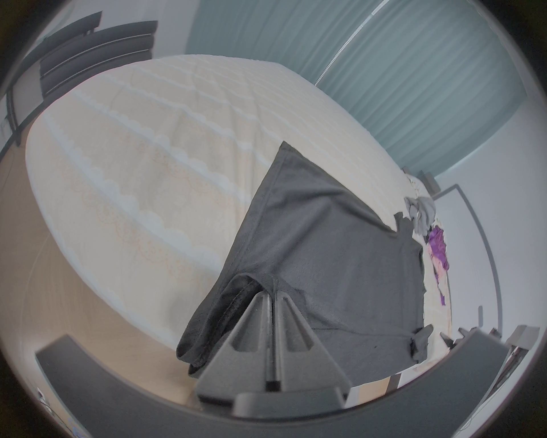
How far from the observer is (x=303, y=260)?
0.158 metres

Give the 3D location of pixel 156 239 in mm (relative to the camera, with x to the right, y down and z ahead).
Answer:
(-97, 16, 103)

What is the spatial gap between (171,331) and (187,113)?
10.43 inches

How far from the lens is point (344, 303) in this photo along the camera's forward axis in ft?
0.498

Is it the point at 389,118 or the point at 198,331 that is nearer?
the point at 198,331

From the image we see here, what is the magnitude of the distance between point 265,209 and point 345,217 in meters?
0.140

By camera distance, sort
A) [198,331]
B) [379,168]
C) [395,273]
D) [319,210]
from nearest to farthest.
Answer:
1. [198,331]
2. [319,210]
3. [395,273]
4. [379,168]

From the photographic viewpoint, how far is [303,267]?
0.154 metres

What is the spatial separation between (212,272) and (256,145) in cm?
18.1

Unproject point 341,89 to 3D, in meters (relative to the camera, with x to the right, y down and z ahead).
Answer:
(0.630, -1.194, 1.015)

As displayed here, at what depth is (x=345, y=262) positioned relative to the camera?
18.7cm

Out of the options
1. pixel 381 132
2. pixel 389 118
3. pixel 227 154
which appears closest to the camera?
pixel 227 154

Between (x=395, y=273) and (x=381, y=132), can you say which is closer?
(x=395, y=273)

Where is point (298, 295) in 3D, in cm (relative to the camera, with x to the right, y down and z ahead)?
(2.5, 7.2, 13.1)

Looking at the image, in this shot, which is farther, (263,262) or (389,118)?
(389,118)

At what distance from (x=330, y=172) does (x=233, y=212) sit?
8.50 inches

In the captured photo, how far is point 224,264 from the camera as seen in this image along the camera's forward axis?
0.123 metres

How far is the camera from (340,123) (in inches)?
21.29

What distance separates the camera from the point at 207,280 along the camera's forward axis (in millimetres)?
112

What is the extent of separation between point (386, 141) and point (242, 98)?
1657mm

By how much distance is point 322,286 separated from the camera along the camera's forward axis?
15.4 centimetres

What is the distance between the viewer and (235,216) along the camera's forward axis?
147mm

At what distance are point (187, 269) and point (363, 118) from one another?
68.25 inches
